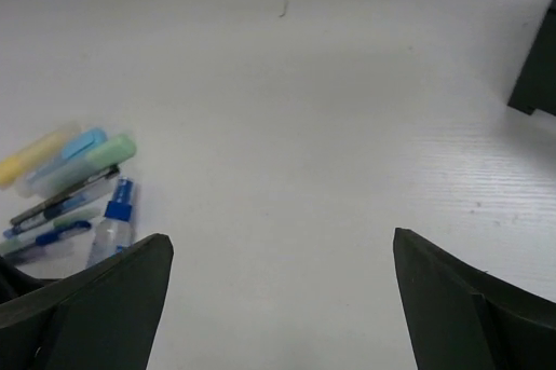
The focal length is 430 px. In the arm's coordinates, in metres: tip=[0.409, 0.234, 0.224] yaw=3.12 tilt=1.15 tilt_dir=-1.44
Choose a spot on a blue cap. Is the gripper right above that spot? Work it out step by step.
Blue cap: at (118, 209)
Spot straight below the gripper: (374, 271)
Error right in the image ≈ -0.226 m
Error up in the image ≈ 0.060 m
Image right, in the arm's axes = (cos(yaw), sin(yaw)) = (cos(3.12), sin(3.12)) = (-1.000, 0.022)
Image up, in the arm's axes = (-sin(yaw), cos(yaw)) = (-0.022, -1.000)
Move = error right × image right + error up × image up = -0.226 × (-1.000, 0.022) + 0.060 × (-0.022, -1.000) = (0.225, -0.065) m
New position = tip + move = (0.409, 0.234) + (0.225, -0.065) = (0.634, 0.169) m
Distance to move = √(0.225² + (-0.065)²) = 0.234 m
Lined up (within 0.02 m)? 0.234 ≥ 0.02, so no
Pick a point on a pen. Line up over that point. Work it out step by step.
Pen: at (108, 173)
Spot straight below the gripper: (374, 271)
Error right in the image ≈ -0.251 m
Error up in the image ≈ 0.101 m
Image right, in the arm's axes = (cos(yaw), sin(yaw)) = (cos(3.12), sin(3.12)) = (-1.000, 0.022)
Image up, in the arm's axes = (-sin(yaw), cos(yaw)) = (-0.022, -1.000)
Move = error right × image right + error up × image up = -0.251 × (-1.000, 0.022) + 0.101 × (-0.022, -1.000) = (0.249, -0.107) m
New position = tip + move = (0.409, 0.234) + (0.249, -0.107) = (0.658, 0.127) m
Distance to move = √(0.249² + (-0.107)²) = 0.271 m
Already lined up (within 0.02 m)? 0.271 ≥ 0.02, so no
